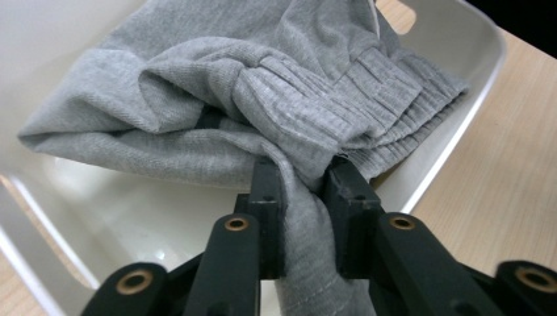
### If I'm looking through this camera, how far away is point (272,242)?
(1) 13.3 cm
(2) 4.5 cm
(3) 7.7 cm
3

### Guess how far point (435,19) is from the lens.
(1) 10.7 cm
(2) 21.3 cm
2

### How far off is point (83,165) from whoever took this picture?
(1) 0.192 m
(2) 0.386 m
1

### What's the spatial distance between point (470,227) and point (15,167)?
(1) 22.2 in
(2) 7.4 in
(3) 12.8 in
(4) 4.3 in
3

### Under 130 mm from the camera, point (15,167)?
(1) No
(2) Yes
1

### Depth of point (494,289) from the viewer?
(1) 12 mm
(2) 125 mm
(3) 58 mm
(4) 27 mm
3

